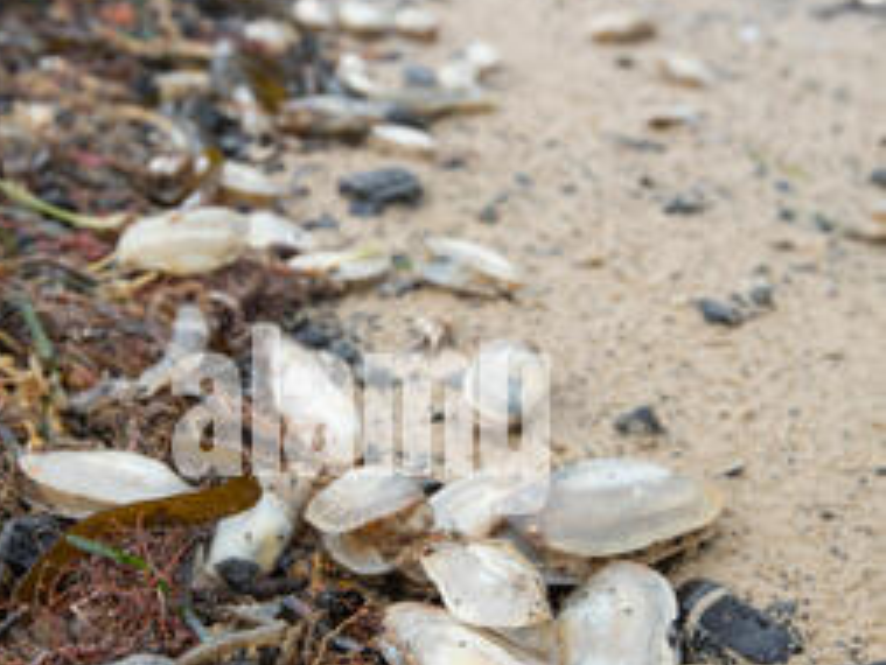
Guess the length of the dark stone located at (733, 628). Tell me briefly.
It's 0.038 m long.

the depth at the dark stone located at (733, 628)? Tell me briefly.
Roughly 0.461 m from the viewpoint.

